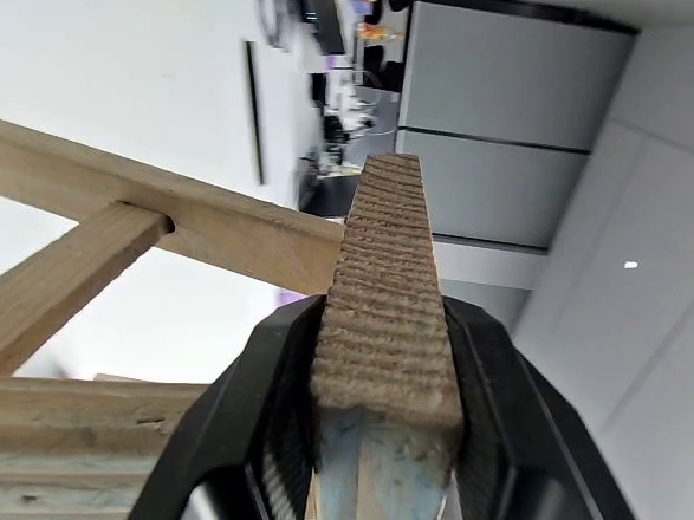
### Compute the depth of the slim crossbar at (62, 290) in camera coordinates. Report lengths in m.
approx. 0.117 metres

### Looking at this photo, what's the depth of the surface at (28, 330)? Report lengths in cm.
approx. 10.5 centimetres

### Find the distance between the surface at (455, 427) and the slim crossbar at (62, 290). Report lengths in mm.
approx. 123 millimetres

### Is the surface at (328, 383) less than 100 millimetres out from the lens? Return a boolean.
true

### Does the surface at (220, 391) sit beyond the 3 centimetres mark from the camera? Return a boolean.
true

